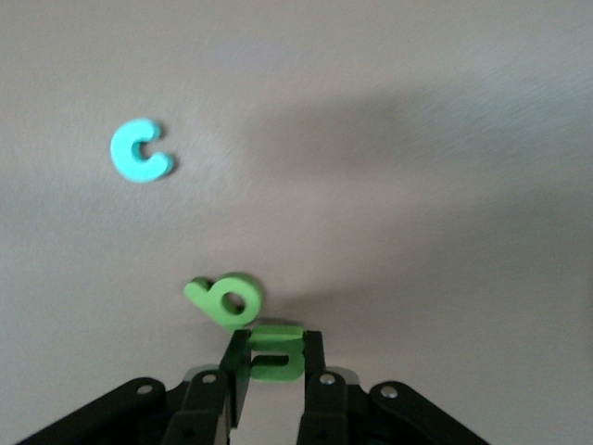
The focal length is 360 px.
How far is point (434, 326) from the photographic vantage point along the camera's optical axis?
16.9 cm

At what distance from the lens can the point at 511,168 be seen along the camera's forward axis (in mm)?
154

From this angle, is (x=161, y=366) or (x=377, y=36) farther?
(x=161, y=366)

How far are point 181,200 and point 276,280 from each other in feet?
0.183

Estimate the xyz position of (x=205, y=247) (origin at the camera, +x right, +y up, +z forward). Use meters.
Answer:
(-0.043, -0.009, 0.163)

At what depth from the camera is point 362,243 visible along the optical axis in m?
0.162

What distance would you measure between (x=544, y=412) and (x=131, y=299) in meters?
0.210

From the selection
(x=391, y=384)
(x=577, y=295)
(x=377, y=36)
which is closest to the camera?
(x=391, y=384)

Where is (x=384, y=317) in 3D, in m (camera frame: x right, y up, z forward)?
(0.040, -0.043, 0.169)

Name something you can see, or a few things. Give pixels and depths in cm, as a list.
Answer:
- green letter [274,352]: 16.7 cm

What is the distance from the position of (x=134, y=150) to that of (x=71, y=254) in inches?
2.34

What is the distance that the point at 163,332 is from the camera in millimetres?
172

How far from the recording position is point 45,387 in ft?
0.589

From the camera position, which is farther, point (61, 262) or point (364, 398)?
point (61, 262)

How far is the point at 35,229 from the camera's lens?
16.3 cm

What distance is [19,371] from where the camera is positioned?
0.178m

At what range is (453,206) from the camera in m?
0.158

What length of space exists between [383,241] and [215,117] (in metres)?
0.091
